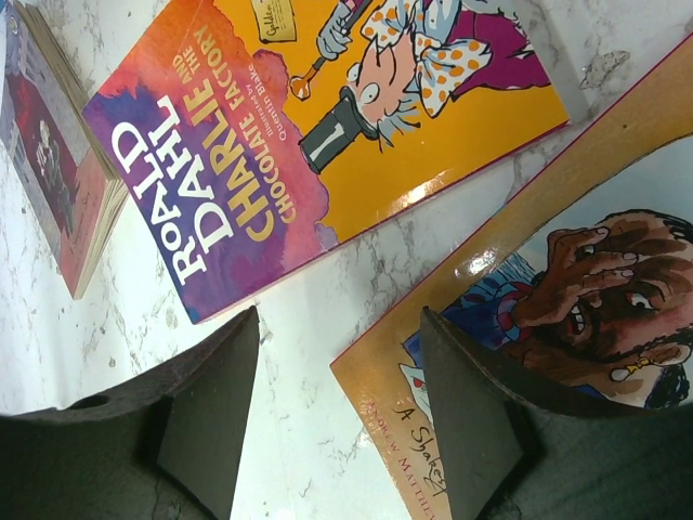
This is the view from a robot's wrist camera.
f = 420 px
- Camera distance of the spot at (492, 299)?
A: 69 mm
B: 139 mm
- B
- How far does the spot at (342, 297) lie from the point of view of this shot?
A: 265 mm
B: 387 mm
C: 181 mm
- C
- Please report the distance between the lens and the spot at (515, 496).
A: 69 mm
B: 37 mm
- A
- How do the spot at (119, 360) and the spot at (410, 64) compare, which is closer to the camera?
A: the spot at (410, 64)
B: the spot at (119, 360)
- A
- If I'm looking through this camera, how far away is the spot at (587, 36)?
A: 254 mm
B: 121 mm
- B
- Where along the depth axis is the spot at (420, 129), counting from the camera?
A: 139 mm
B: 237 mm
C: 81 mm
D: 47 mm
- A
